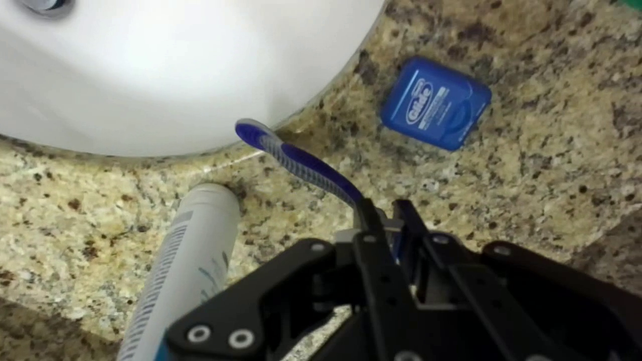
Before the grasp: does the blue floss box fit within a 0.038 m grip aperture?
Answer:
no
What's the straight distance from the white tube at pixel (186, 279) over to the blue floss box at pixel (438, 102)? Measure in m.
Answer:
0.15 m
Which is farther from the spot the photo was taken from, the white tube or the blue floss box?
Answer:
the blue floss box
